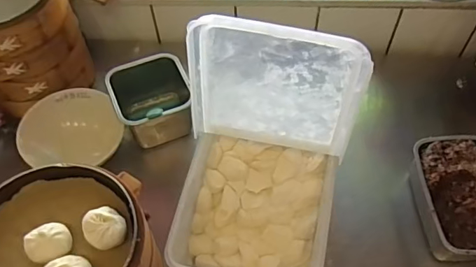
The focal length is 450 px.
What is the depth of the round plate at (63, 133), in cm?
69.7
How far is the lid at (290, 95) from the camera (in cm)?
54.8
